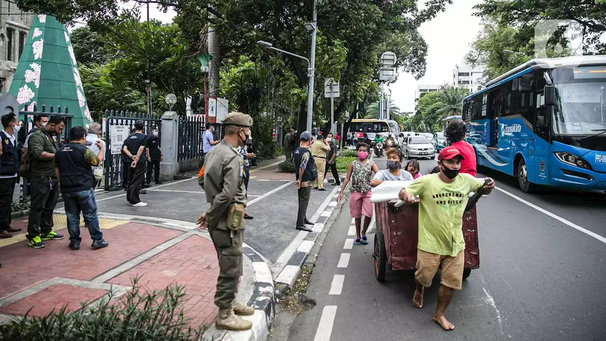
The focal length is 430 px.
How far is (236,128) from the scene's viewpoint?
361 centimetres

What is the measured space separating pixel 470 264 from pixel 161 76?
19.2 m

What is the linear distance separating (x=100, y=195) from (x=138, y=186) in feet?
6.18

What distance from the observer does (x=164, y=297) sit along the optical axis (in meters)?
3.36

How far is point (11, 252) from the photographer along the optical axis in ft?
18.4

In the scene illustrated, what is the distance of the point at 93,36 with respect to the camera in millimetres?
37719

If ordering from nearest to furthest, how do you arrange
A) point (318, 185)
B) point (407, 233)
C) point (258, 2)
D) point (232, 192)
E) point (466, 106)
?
point (232, 192) → point (407, 233) → point (318, 185) → point (258, 2) → point (466, 106)

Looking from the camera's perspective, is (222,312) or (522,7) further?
(522,7)

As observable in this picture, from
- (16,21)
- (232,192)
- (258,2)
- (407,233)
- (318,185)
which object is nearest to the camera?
(232,192)

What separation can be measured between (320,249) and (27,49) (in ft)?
44.2

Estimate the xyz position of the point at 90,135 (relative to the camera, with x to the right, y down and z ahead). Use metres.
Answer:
(-4.04, -0.67, 8.25)

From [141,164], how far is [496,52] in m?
33.3

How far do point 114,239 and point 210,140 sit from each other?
15.7ft

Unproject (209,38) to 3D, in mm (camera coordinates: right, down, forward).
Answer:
(-3689, -5176, 17016)

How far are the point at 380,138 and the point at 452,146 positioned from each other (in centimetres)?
2596

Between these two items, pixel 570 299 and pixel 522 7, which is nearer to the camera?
pixel 570 299

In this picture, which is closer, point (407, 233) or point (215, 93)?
point (407, 233)

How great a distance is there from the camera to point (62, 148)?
5.69 meters

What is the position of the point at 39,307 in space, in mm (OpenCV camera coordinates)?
(-2383, 1239, 3920)

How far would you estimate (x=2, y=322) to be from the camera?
3451mm

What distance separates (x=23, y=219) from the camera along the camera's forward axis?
7648 millimetres

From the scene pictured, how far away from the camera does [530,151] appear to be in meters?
10.7

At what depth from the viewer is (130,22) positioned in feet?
54.2
